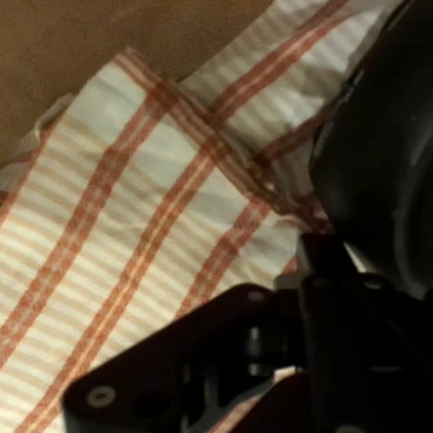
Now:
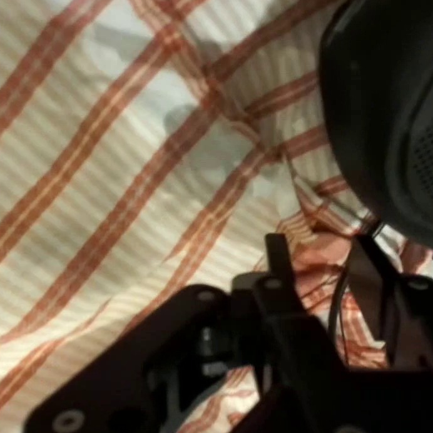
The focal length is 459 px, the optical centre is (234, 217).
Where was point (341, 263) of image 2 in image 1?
out of view
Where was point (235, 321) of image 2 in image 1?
on the gripper
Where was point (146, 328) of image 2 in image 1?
on the gripper
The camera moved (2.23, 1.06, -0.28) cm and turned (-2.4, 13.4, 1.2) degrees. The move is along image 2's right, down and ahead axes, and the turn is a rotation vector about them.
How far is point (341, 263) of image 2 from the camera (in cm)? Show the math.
Same point in image 1: out of view, so can't triangulate
Depth ≈ 23.5 cm
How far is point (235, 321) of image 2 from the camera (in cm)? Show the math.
Same point in image 1: it moves with the camera, so can't triangulate
Depth ≈ 11.8 cm
